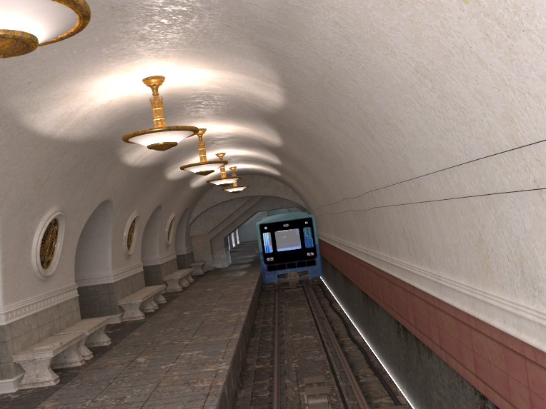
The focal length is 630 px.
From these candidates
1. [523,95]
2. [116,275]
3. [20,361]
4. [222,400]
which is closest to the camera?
[523,95]

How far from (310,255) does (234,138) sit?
28.8 feet

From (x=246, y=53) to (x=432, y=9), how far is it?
366 centimetres

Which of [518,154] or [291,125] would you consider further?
[291,125]

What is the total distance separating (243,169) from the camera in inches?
958

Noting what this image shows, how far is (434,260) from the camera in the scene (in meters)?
6.32

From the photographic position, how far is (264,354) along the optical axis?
557 inches

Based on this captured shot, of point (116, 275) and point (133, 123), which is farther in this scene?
point (116, 275)

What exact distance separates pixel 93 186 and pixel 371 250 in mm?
5375

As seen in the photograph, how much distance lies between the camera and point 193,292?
1988cm

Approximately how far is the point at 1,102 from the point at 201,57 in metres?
2.25

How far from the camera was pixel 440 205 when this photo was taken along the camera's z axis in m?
5.50

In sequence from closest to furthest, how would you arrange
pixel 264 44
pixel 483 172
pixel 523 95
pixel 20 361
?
pixel 523 95, pixel 483 172, pixel 264 44, pixel 20 361

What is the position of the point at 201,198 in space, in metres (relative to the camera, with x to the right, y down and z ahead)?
(-3.13, -0.25, 27.51)

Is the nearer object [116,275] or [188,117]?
[188,117]

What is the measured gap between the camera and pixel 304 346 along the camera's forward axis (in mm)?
15035

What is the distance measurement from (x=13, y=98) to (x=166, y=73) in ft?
6.68

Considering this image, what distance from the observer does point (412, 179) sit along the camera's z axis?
20.0ft

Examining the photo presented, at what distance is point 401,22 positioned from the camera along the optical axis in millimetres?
3691

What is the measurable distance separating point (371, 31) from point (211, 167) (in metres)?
8.94

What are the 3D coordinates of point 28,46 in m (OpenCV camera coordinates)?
(-1.35, -0.87, 3.46)

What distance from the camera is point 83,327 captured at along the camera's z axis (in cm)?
1110

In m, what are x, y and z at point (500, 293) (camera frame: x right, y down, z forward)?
(1.61, 0.63, 4.53)
